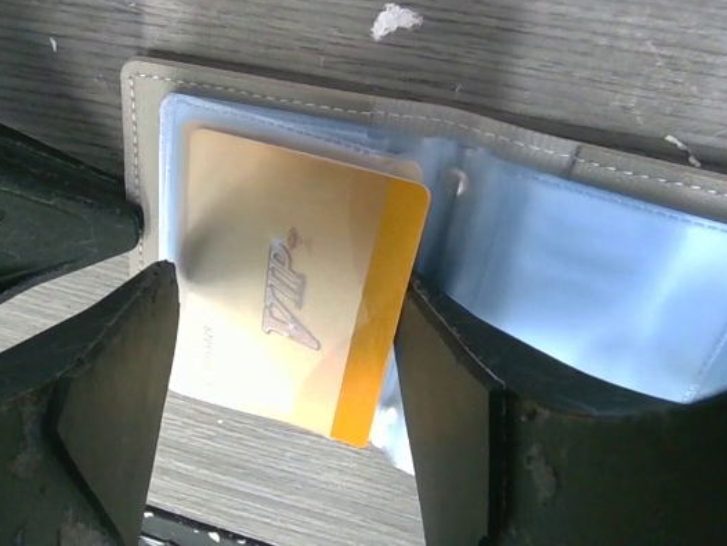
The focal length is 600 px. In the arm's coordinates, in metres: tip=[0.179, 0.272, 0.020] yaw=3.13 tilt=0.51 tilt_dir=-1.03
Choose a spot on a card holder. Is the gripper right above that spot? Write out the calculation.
Card holder: at (673, 194)
Going straight down, the gripper lands at: (282, 284)
Gap right in the image ≈ 0.082 m
Gap up in the image ≈ 0.032 m
Image right, in the arm's axes = (cos(yaw), sin(yaw)) = (cos(3.13), sin(3.13)) = (-1.000, 0.012)
Image up, in the arm's axes = (-sin(yaw), cos(yaw)) = (-0.012, -1.000)
Move = gap right × image right + gap up × image up = 0.082 × (-1.000, 0.012) + 0.032 × (-0.012, -1.000) = (-0.082, -0.031) m
Target = tip + move = (0.179, 0.272) + (-0.082, -0.031) = (0.097, 0.241) m
Length of the move = √((-0.082)² + (-0.031)²) = 0.088 m
Lined up (within 0.02 m)? 0.088 ≥ 0.02, so no
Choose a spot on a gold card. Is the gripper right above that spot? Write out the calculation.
Gold card: at (300, 257)
Going straight down, the gripper lands at: (282, 284)
Gap right in the image ≈ 0.007 m
Gap up in the image ≈ 0.012 m
Image right, in the arm's axes = (cos(yaw), sin(yaw)) = (cos(3.13), sin(3.13)) = (-1.000, 0.012)
Image up, in the arm's axes = (-sin(yaw), cos(yaw)) = (-0.012, -1.000)
Move = gap right × image right + gap up × image up = 0.007 × (-1.000, 0.012) + 0.012 × (-0.012, -1.000) = (-0.007, -0.012) m
Target = tip + move = (0.179, 0.272) + (-0.007, -0.012) = (0.172, 0.260) m
Length of the move = √((-0.007)² + (-0.012)²) = 0.014 m
Lined up (within 0.02 m)? 0.014 < 0.02, so yes
